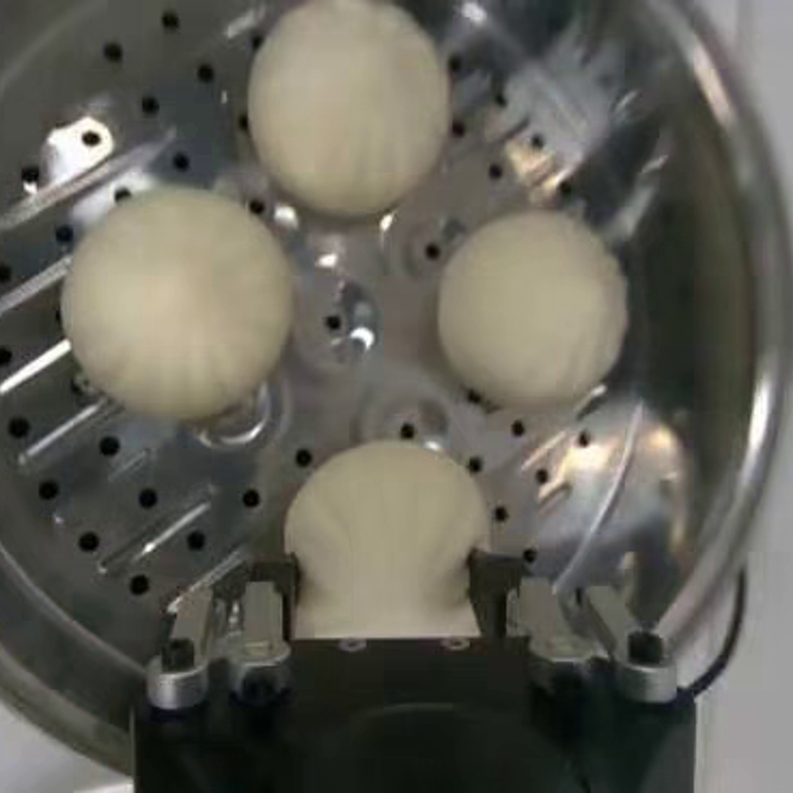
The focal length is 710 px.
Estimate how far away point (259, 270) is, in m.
0.23
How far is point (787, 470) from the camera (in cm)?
50.1
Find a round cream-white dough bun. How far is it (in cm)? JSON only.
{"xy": [179, 279], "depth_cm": 21.4}
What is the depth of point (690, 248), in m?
0.26
